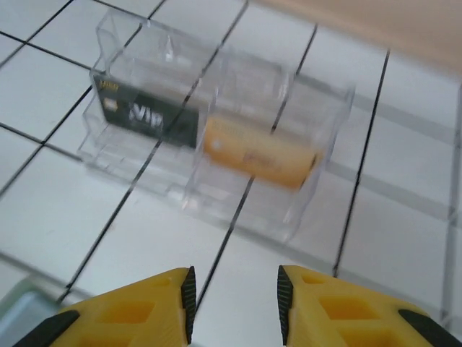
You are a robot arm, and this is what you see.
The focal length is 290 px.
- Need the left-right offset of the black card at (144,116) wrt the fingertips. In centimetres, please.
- 7.4 centimeters left, approximately.
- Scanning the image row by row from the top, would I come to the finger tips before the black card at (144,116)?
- No.
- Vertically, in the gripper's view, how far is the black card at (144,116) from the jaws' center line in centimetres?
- The black card at (144,116) is 1.2 centimeters up.
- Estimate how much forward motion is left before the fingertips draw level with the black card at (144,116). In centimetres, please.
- The black card at (144,116): 16.6 centimeters.
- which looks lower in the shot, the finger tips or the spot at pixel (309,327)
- In the shot, the spot at pixel (309,327) appears lower than the finger tips.
